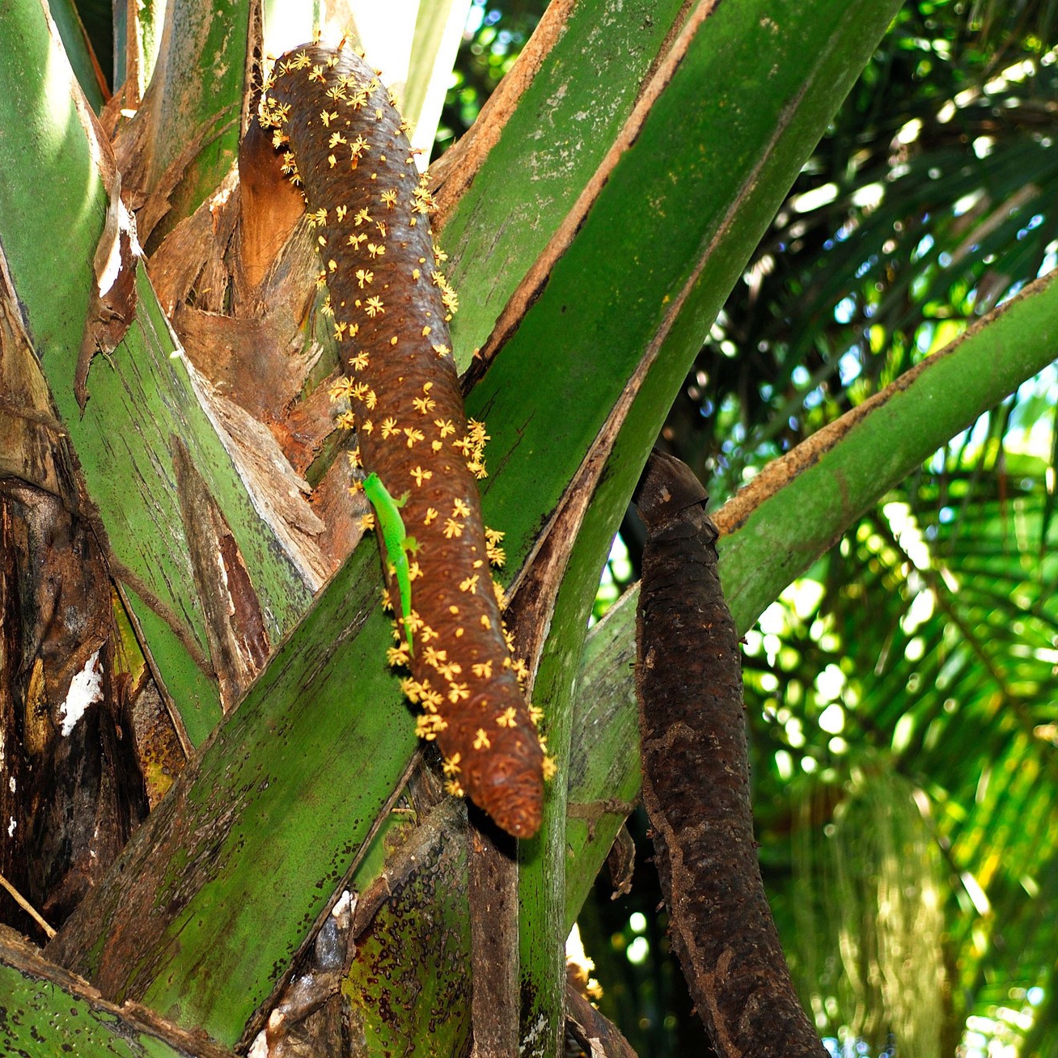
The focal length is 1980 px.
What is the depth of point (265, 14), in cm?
215.2
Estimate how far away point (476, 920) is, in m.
1.760
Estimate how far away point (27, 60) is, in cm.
192.4
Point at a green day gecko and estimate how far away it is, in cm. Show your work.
Pixel: (393, 544)
Edges: (377, 475), (412, 652)
Span in pixels = sqrt((412 - 377)^2 + (652 - 475)^2) = 180 px
Real span ≈ 14.0 cm
Distance from the camera = focal length * real span / span in pixels = 1980 * 14.0 / 180 = 154.0 cm
